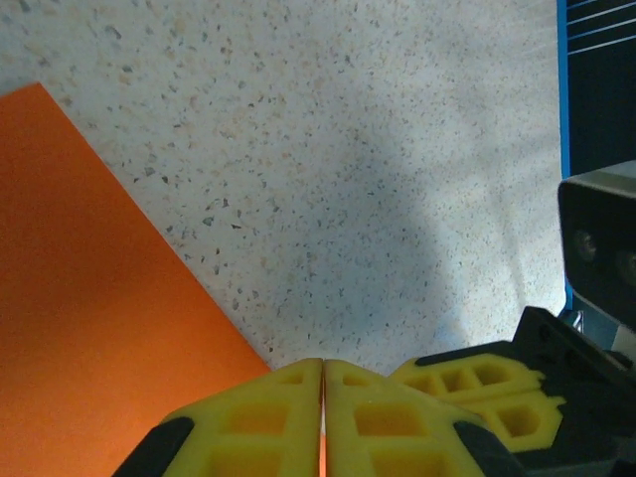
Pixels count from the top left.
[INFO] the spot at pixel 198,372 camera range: 140 millimetres
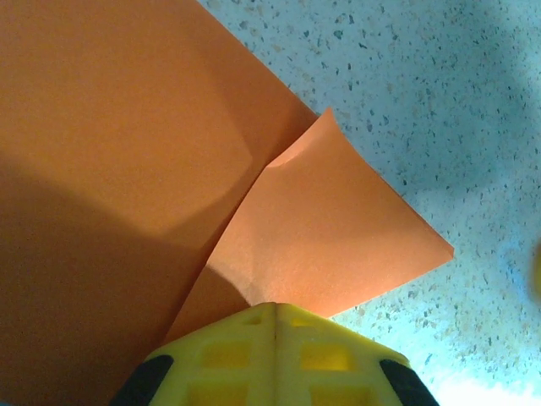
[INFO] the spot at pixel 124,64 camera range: 78 millimetres
